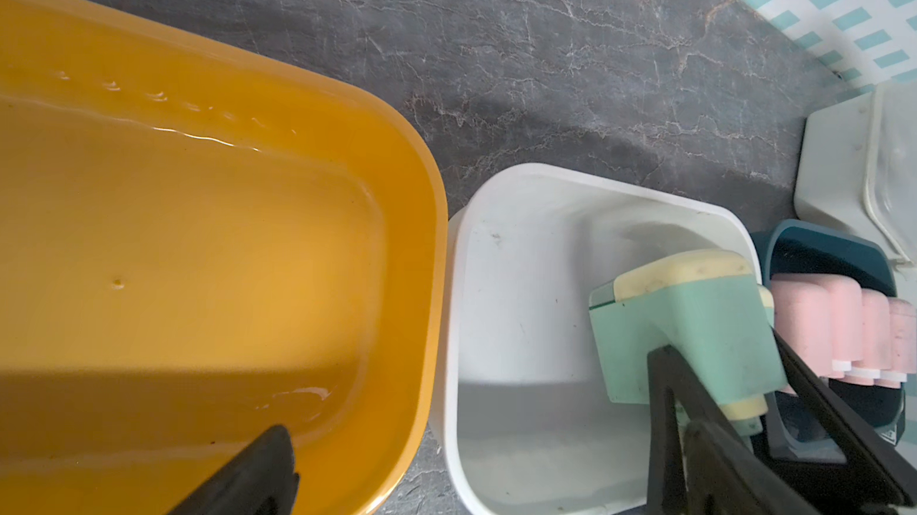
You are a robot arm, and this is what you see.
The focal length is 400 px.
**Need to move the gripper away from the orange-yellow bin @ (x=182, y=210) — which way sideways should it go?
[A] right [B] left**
[A]

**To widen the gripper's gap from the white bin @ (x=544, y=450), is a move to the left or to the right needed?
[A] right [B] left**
[B]

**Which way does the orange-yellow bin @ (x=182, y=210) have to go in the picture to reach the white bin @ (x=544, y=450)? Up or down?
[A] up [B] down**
[B]

